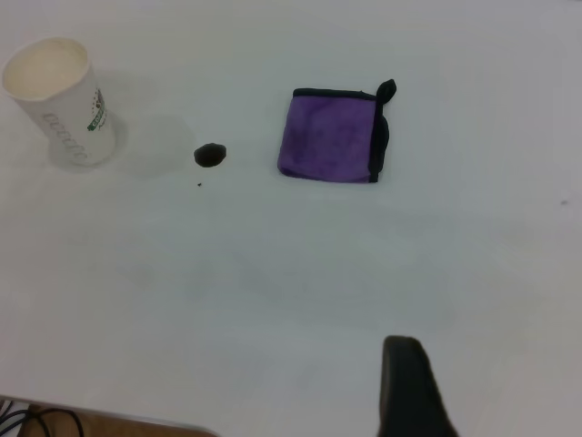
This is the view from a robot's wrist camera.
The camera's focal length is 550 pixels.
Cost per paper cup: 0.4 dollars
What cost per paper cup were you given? The cost given is 0.4 dollars per paper cup.
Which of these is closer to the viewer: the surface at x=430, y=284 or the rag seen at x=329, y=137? The surface at x=430, y=284
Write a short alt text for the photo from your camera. A paper cup, a folded purple cloth and a small dark object on a white tabletop.
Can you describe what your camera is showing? A white surface seen from above holds a pale paper cup with a green logo, a small black lump and a purple cloth with black edging, with a dark gripper part at the bottom and some black cables in the lower left corner.
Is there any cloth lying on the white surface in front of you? Yes, there is.
